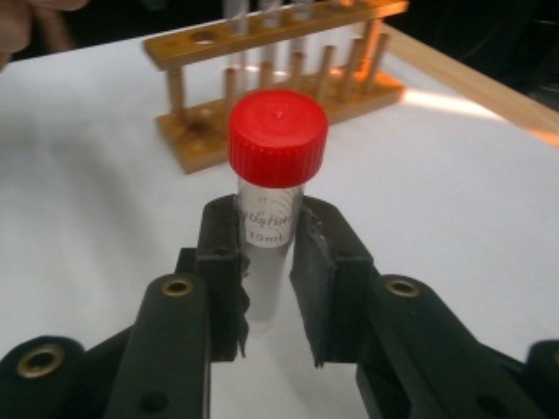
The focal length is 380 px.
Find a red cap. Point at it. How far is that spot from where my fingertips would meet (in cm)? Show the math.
Where the fingertips would meet: pixel (259, 231), depth ≈ 11.2 cm
Red cap: pixel (278, 124), depth ≈ 6.2 cm
Forward = object depth − fingertip depth = 6.2 − 11.2 = -5.0 cm
Right of the fingertips ≈ -0.1 cm
Down from the fingertips ≈ -2.0 cm
Straight-line distance = √(forward² + right² + down²) = √((-5.0)² + (-0.1)² + (-2.0)²) = 5.4 cm
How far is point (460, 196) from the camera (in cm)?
29.3
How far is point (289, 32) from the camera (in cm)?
30.0
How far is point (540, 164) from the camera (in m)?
0.318
